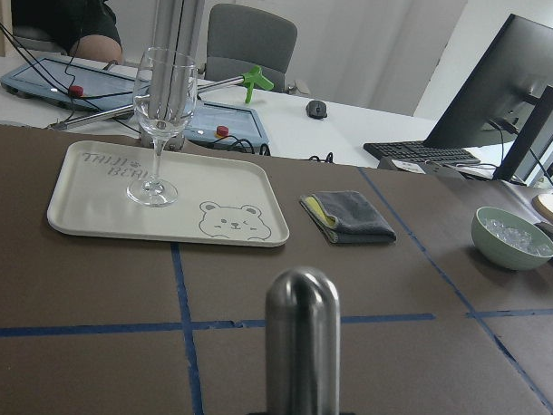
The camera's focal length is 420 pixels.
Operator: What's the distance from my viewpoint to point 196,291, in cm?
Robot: 47.0 cm
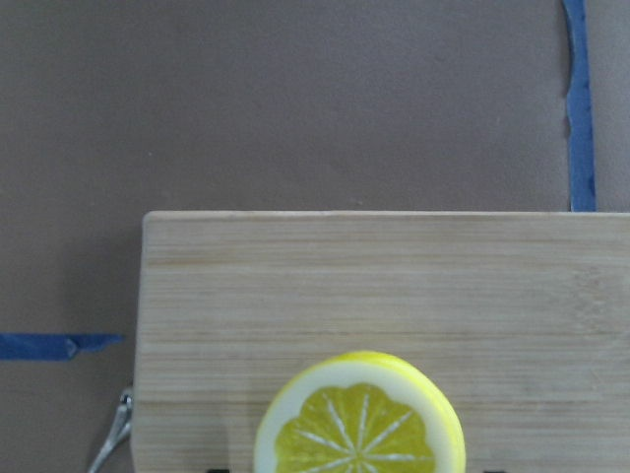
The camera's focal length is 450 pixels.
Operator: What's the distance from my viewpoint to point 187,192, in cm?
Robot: 17.9 cm
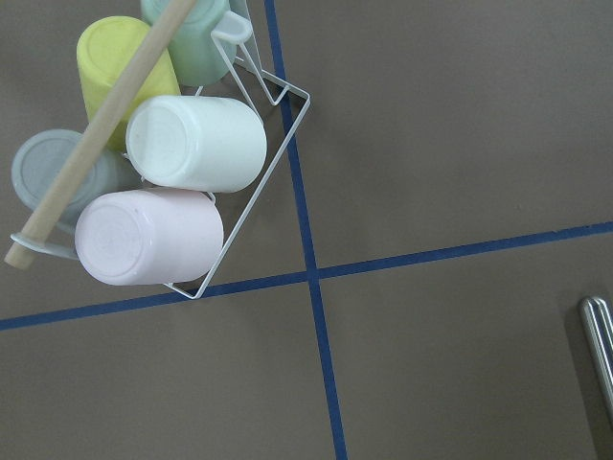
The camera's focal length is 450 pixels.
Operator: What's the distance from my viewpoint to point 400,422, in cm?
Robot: 40.1 cm
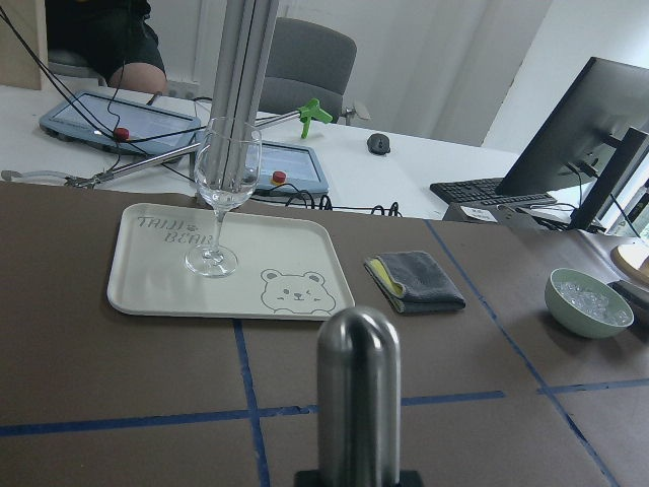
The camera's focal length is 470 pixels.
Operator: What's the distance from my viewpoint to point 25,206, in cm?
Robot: 63.2 cm
